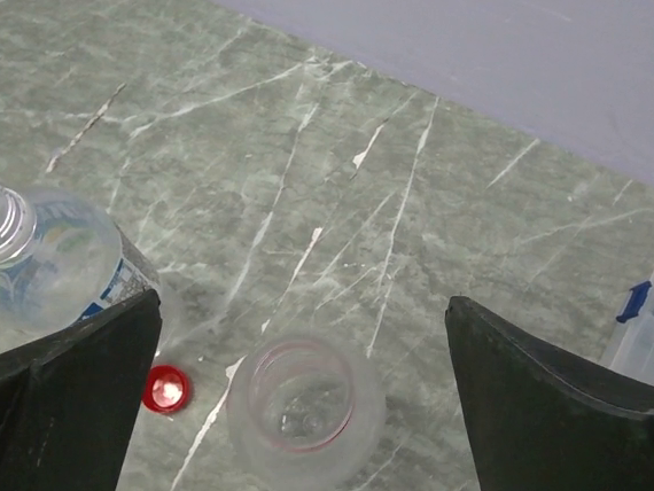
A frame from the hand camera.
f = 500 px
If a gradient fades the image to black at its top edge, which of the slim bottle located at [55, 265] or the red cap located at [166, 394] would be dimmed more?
the slim bottle

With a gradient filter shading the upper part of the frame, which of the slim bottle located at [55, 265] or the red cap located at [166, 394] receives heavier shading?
the slim bottle

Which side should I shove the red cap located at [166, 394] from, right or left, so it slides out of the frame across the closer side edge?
right

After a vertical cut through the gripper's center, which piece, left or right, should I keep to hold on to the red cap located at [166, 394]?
left

